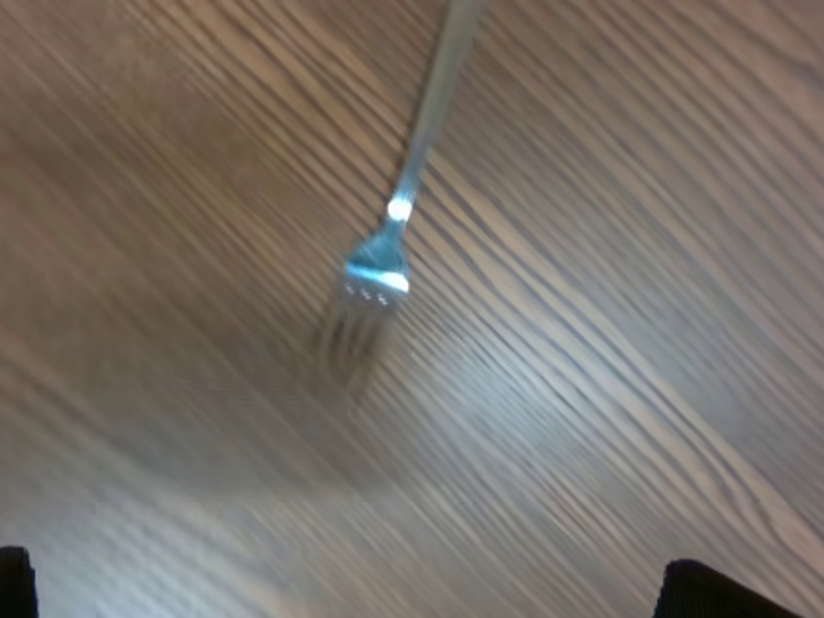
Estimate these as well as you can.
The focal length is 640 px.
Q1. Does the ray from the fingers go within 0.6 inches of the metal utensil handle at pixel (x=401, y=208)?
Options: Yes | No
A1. No

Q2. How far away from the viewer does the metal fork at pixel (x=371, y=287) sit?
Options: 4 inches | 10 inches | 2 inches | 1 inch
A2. 10 inches

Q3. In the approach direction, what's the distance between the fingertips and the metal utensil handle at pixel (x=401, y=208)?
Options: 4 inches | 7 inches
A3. 7 inches

